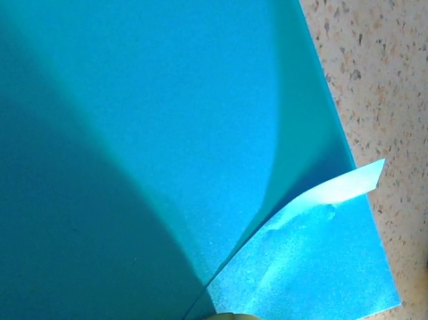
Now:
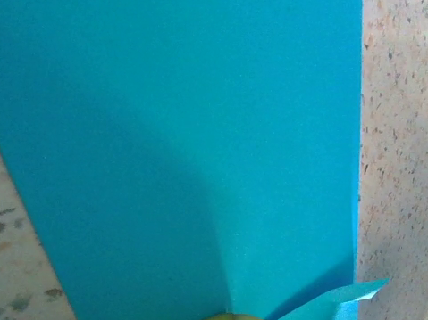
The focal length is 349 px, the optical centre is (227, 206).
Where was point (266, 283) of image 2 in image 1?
[258, 161]
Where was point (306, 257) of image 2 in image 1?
[303, 135]
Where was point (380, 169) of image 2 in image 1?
[379, 42]
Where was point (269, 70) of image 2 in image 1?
out of view
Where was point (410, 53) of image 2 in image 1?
out of view
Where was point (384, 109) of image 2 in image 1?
out of view
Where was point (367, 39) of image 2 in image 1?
out of view
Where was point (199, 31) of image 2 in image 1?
out of view
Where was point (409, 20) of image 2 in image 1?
out of view
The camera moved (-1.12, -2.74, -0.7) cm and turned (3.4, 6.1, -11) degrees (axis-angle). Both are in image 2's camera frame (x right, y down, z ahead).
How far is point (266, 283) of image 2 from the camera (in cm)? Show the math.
In image 1: (258, 161)
Lens distortion: small
Corrected for the turn = (258, 161) rotated by (-3.4, -6.1, 11) degrees = (227, 185)
Disparity in y = 185 - 283 = -98 px
Pixels from centre = 185 - 206 = -21 px
Depth = (focal length * move down - pixels from centre * move ahead) / disparity = (349 * (-2.74) - (-21) * (-0.7)) / (-98) = (-956.26 - 14.7) / (-98) = -970.96 / (-98) = 9.9 cm
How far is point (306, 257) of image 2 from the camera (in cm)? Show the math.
In image 1: (303, 135)
Lens distortion: small
Corrected for the turn = (303, 135) rotated by (-3.4, -6.1, 11) degrees = (274, 169)
Disparity in y = 169 - 257 = -88 px
Pixels from centre = 169 - 206 = -37 px
Depth = (focal length * move down - pixels from centre * move ahead) / disparity = (349 * (-2.74) - (-37) * (-0.7)) / (-88) = (-956.26 - 25.9) / (-88) = -982.16 / (-88) = 11.2 cm
